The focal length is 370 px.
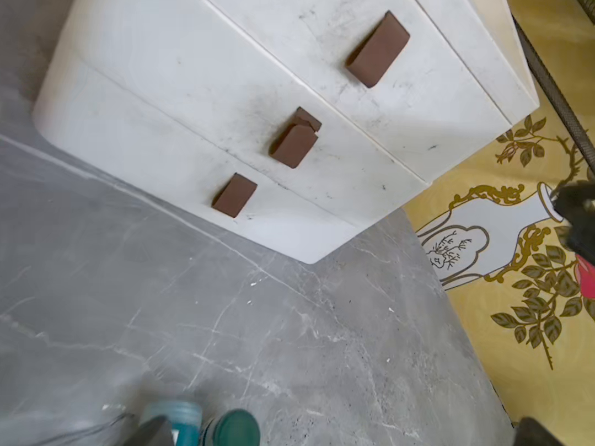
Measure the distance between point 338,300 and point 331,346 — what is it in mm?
55

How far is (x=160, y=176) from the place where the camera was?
300 millimetres

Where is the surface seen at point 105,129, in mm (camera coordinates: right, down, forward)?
(-128, -59, 269)

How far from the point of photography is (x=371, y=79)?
0.741 ft

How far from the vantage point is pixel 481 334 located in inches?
25.15

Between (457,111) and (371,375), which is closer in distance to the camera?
(457,111)

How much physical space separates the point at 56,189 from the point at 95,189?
23mm

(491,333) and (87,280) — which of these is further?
(491,333)

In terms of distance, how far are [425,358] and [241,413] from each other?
0.310 meters

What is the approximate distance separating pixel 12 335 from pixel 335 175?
0.730 feet

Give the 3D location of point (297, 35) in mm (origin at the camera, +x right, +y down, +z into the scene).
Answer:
(1, -102, 218)

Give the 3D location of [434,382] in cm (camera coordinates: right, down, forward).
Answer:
(17.7, 19.1, 45.3)

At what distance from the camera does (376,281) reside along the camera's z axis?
0.470m

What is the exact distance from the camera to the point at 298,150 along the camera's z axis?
0.267m

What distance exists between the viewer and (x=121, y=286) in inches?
10.32

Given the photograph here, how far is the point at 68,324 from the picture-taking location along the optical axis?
0.762ft

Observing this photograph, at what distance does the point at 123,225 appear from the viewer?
0.284m

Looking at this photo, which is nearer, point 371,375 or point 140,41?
point 140,41

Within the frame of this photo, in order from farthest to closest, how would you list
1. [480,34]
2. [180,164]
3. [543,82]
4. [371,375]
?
1. [543,82]
2. [371,375]
3. [180,164]
4. [480,34]

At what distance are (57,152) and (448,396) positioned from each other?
18.96 inches

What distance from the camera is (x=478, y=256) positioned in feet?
2.078

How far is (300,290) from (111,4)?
0.257 m

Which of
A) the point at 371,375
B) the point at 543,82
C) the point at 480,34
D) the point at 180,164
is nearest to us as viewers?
the point at 480,34
